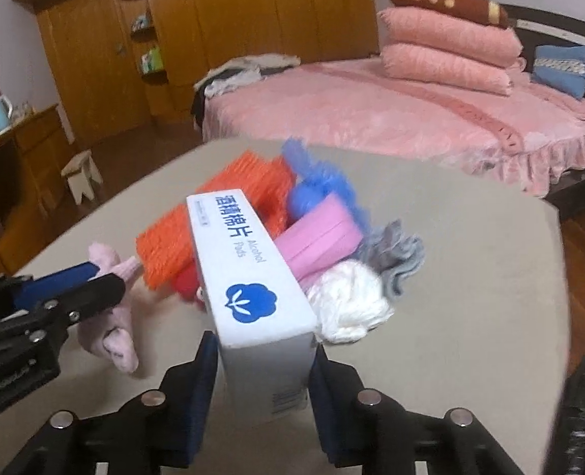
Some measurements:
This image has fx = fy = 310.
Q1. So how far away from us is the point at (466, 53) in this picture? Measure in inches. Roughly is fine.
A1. Roughly 39in.

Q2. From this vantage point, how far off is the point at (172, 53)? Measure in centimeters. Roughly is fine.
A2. Roughly 245cm from the viewpoint.

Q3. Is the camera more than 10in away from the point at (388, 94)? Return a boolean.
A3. True

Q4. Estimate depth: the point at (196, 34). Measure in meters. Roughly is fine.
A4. Roughly 2.42m from the viewpoint.

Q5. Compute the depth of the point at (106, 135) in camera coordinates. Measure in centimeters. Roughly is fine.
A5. Depth: 303cm.

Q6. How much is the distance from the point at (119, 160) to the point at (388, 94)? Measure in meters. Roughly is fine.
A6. That's roughly 2.28m.

